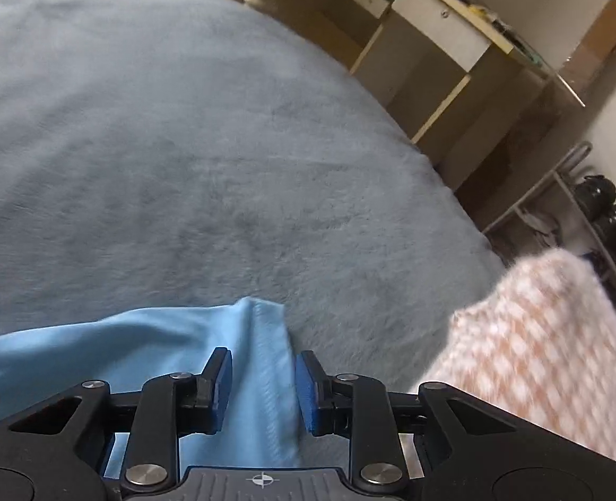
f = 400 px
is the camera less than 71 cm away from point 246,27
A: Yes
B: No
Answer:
A
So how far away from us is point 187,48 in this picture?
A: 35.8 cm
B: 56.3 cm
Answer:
A
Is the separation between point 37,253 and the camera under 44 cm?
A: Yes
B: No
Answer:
A
